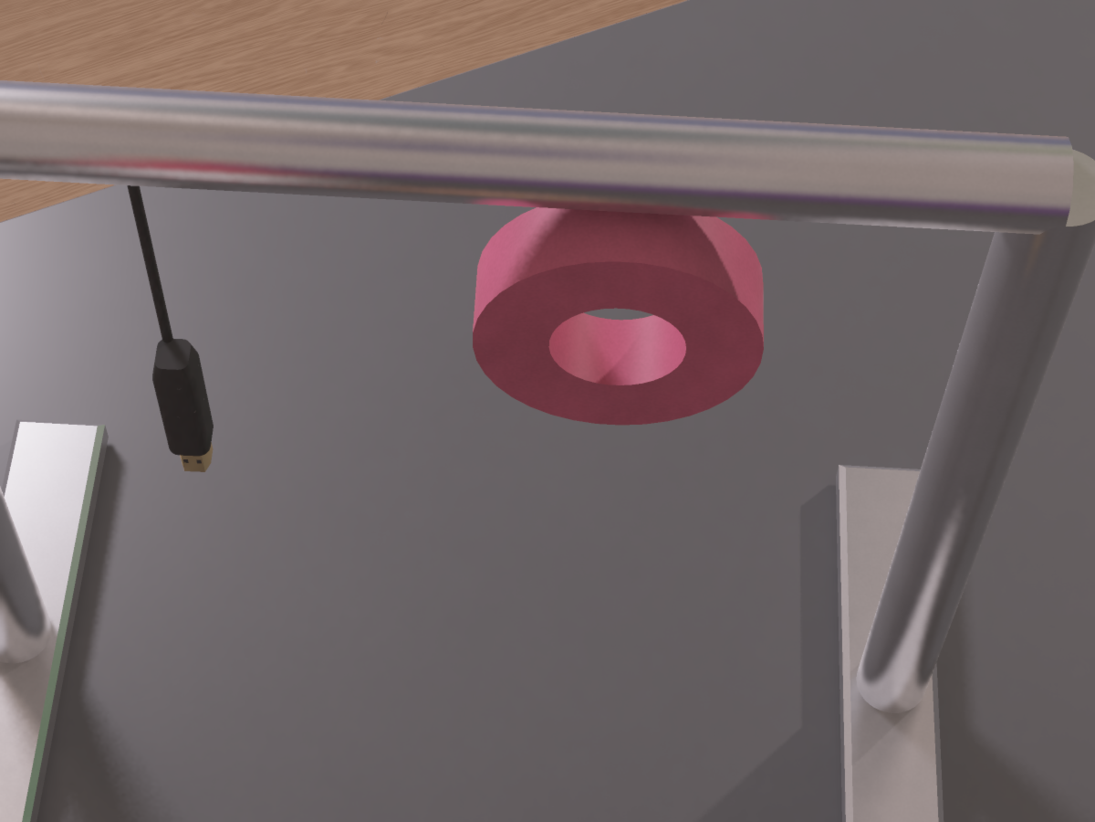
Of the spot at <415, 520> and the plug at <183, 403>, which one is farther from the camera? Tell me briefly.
The spot at <415, 520> is the farther one.
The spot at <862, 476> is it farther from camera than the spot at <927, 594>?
yep
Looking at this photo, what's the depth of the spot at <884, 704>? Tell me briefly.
69.2 cm from the camera.
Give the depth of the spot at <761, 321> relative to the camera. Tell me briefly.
51.2 cm, roughly.
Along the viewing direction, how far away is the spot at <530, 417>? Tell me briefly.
Maybe 76.6 cm.
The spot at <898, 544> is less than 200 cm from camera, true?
yep
